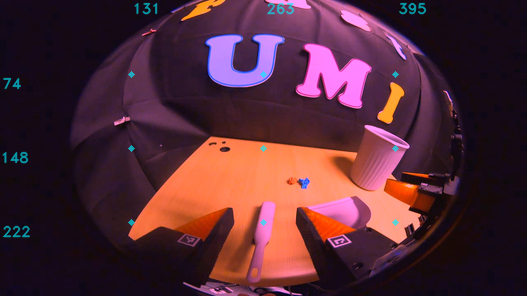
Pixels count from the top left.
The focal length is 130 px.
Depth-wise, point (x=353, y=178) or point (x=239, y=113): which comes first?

Point (x=353, y=178)

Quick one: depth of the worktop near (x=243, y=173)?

Approx. 49.5 centimetres

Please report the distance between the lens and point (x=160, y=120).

Approx. 50.9 centimetres

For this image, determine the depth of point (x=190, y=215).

Approx. 29.4 centimetres

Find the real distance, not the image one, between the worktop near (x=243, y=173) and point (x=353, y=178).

Approx. 46.8 centimetres

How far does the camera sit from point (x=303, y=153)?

Approx. 66.7 centimetres

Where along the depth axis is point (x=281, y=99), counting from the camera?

Approx. 52.3 centimetres

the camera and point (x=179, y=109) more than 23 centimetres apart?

Yes

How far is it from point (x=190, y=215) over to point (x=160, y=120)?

Approx. 55.3 centimetres

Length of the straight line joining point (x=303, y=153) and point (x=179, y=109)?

Approx. 70.3 centimetres

